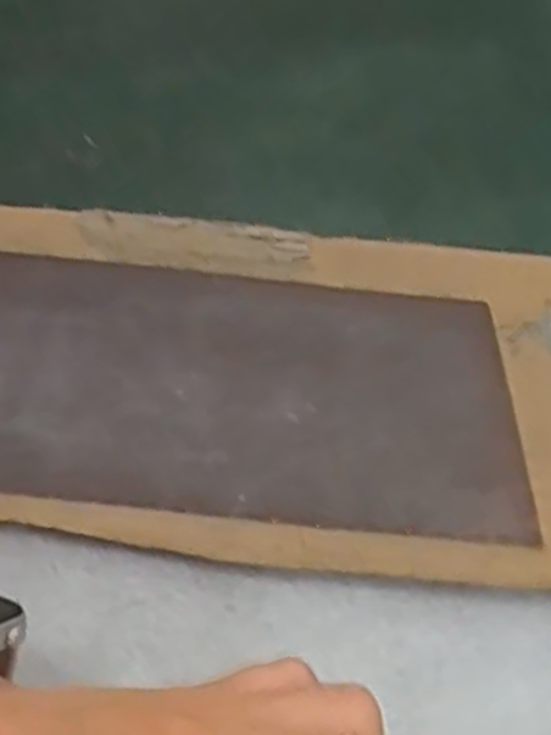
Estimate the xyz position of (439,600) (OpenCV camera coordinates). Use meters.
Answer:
(0.051, 0.075, 0.308)

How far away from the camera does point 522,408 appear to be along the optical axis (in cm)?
34.7

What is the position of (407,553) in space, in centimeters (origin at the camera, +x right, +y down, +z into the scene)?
(4.2, 6.1, 31.2)

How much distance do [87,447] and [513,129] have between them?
0.233 m

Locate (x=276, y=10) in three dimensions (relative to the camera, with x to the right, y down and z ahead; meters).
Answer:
(-0.001, -0.160, 0.422)

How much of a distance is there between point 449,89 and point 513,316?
4.54 inches

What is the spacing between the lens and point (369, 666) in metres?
0.295

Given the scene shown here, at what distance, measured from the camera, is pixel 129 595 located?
297mm

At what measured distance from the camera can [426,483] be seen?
32.6 centimetres

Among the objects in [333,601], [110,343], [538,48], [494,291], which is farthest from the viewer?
[538,48]

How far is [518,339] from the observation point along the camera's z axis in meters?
0.360

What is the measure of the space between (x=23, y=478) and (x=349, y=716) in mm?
141

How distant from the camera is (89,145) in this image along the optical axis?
15.10 inches

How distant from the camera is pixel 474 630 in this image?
0.307 metres

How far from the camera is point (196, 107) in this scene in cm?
39.9

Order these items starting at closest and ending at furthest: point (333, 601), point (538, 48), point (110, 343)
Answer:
1. point (333, 601)
2. point (110, 343)
3. point (538, 48)

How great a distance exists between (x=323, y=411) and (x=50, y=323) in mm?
103

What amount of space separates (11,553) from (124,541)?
3.8 cm

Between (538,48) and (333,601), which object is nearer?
(333,601)

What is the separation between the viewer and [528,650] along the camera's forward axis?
307 mm

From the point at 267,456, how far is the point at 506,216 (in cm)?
15.3
